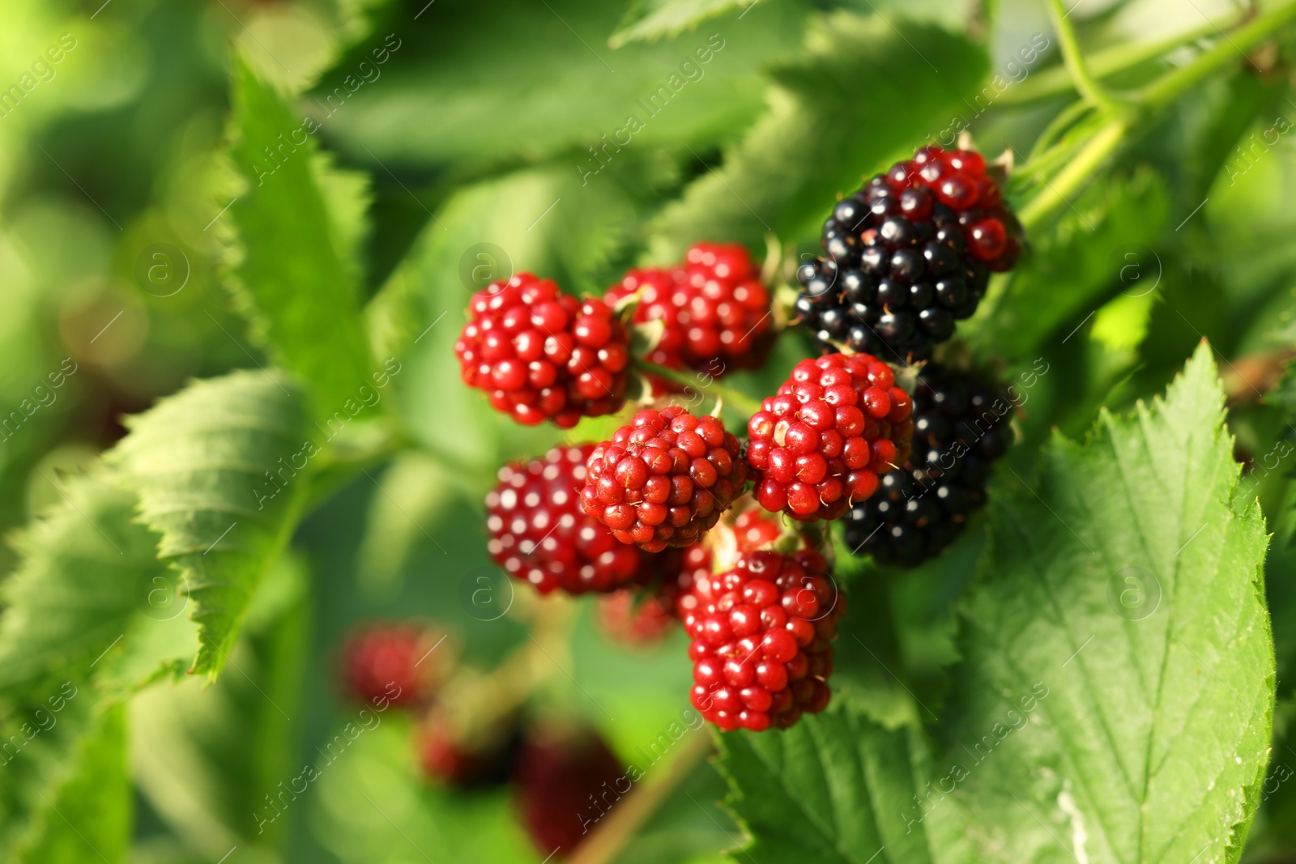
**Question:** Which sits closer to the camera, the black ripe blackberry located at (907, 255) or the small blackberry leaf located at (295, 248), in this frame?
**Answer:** the black ripe blackberry

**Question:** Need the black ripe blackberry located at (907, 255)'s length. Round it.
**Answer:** 2 cm

